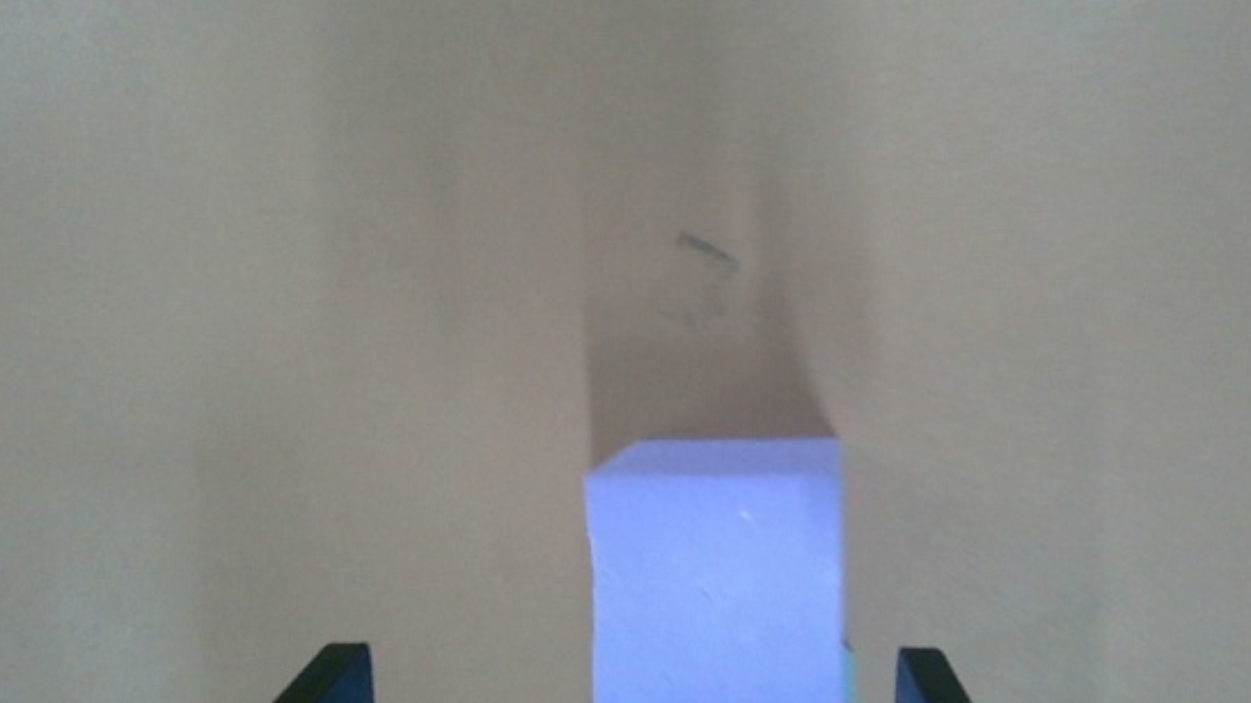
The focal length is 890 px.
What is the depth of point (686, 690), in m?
0.21
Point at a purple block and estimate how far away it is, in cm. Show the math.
Location: (716, 534)
Endpoints: (596, 589), (842, 582)
Size in pixels = sqrt((842 - 596)^2 + (589 - 582)^2) = 246 px
Physical size ≈ 5.7 cm
Depth = focal length * physical size / size in pixels = 890 * 5.7 / 246 = 20.6 cm
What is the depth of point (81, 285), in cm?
29.6
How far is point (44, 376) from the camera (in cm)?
30.1
